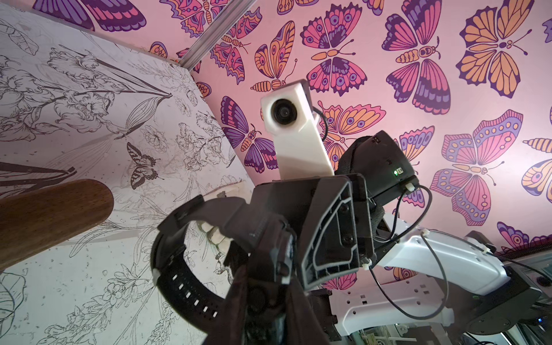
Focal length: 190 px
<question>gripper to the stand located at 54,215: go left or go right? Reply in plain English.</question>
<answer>To center on the stand located at 54,215, the arm must translate left.</answer>
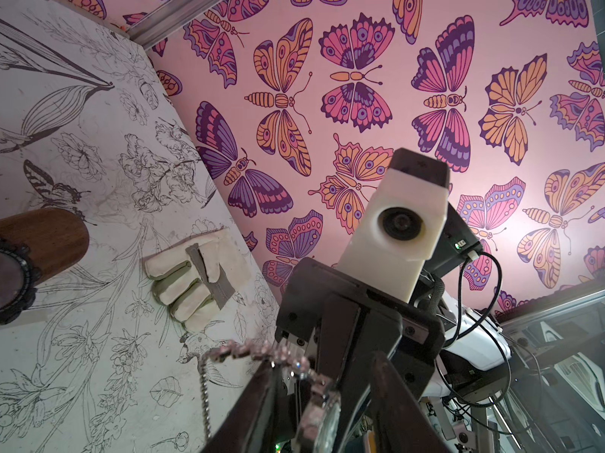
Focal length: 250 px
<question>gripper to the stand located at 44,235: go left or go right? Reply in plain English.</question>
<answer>To center on the stand located at 44,235, the arm must translate left.</answer>
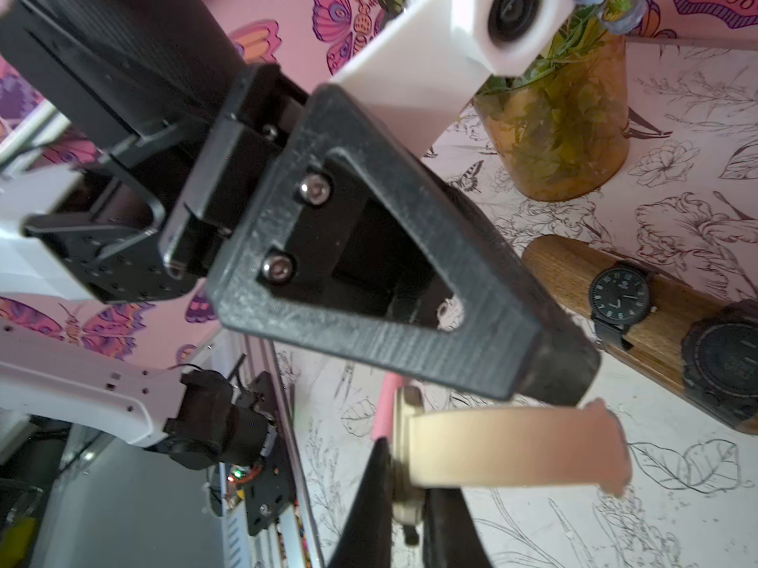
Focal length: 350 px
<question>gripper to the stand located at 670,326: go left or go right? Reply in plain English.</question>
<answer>To center on the stand located at 670,326, the arm must translate right.</answer>
